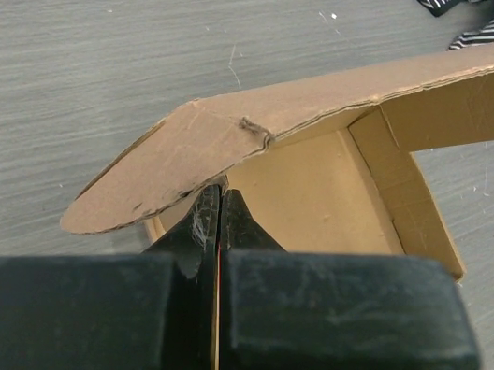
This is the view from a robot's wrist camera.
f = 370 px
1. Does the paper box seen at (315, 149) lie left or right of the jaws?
right
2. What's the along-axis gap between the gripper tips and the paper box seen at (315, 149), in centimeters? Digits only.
17.6
